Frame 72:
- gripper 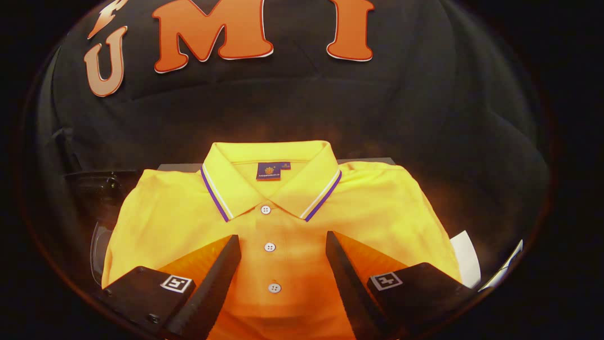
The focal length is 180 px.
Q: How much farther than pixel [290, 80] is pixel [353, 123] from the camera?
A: 0.152 m
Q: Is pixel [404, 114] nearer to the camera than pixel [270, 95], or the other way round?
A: Pixel [270, 95]
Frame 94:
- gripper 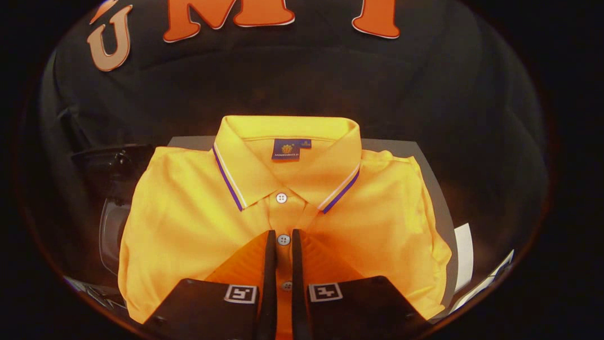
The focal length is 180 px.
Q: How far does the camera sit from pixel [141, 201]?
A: 0.143 m
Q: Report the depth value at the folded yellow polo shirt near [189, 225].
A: 0.147 m
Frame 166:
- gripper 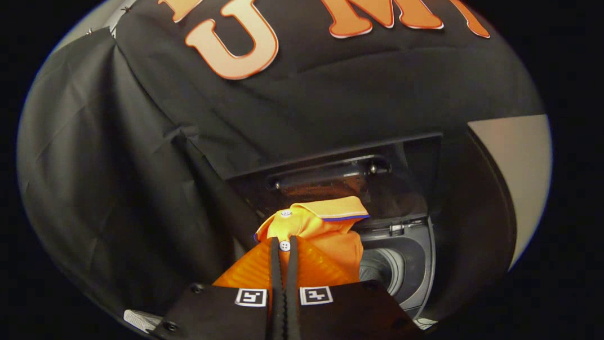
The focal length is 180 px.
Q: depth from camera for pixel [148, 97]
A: 0.495 m
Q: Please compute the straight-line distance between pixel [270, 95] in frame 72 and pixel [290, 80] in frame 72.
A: 0.083 m
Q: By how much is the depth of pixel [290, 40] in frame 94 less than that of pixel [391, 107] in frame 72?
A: 0.241 m
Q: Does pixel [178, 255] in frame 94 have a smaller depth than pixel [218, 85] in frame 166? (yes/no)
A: Yes
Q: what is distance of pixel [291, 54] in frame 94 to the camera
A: 0.404 m
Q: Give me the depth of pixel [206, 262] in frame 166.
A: 0.611 m
